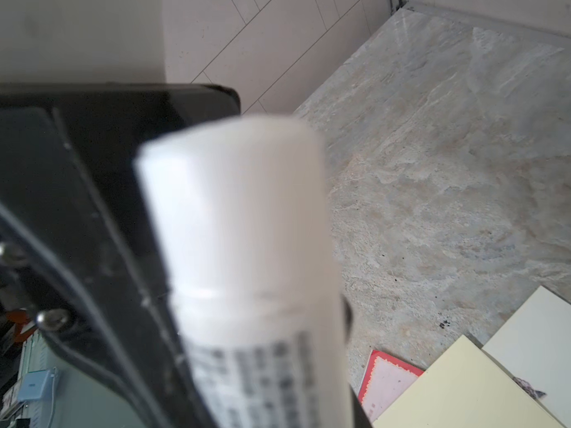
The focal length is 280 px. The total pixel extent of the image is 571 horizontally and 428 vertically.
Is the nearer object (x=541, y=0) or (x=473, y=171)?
(x=473, y=171)

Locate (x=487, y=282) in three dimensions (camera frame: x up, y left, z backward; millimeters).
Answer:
(-78, -242, -324)

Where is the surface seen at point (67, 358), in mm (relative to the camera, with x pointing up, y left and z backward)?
(-35, 57, -72)

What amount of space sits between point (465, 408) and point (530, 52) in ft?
1.601

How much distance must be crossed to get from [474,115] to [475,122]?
1.4cm

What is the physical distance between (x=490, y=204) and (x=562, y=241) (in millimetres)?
81

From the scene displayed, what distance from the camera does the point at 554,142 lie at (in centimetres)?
36.3

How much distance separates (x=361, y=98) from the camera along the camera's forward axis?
578mm

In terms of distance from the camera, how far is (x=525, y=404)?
0.258 meters

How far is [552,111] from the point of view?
384 mm

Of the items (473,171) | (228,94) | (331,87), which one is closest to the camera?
(228,94)

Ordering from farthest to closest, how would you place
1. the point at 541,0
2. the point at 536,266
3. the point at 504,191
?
the point at 541,0, the point at 504,191, the point at 536,266

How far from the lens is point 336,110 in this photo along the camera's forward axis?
23.61 inches

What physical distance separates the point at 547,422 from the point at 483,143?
324 mm

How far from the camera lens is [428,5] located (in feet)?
2.020

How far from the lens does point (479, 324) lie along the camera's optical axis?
0.308 metres

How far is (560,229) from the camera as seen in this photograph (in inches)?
12.39

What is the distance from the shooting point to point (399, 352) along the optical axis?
334 mm

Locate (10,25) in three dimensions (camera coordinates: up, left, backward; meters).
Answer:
(0.043, 0.067, -0.075)

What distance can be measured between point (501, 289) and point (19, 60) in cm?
41.5

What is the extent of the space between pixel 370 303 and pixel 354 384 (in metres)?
0.100

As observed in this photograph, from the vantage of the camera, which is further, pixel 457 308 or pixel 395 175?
pixel 395 175
